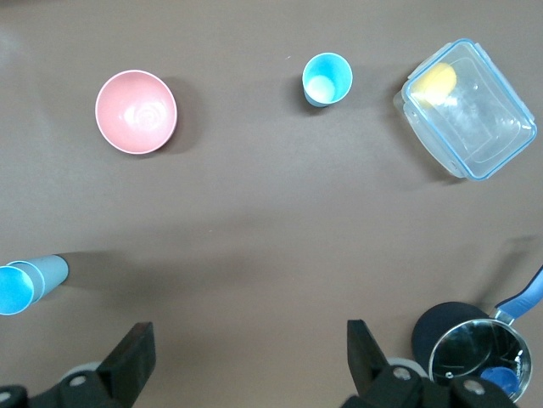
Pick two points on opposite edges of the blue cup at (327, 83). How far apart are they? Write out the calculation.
Actual size ≈ 8.4 cm
Edge pixels: (318, 54), (334, 102)
Size in the image = sqrt((334 - 318)^2 + (102 - 54)^2) = 51 px
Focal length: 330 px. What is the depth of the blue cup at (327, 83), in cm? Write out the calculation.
Depth = focal length * actual size / size in the image = 330 * 8.4 / 51 = 54.4 cm
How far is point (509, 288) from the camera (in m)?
0.619
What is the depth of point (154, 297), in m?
0.622
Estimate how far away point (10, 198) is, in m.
0.602
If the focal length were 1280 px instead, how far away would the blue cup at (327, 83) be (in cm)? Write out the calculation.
Depth = focal length * actual size / size in the image = 1280 * 8.4 / 51 = 210.8 cm
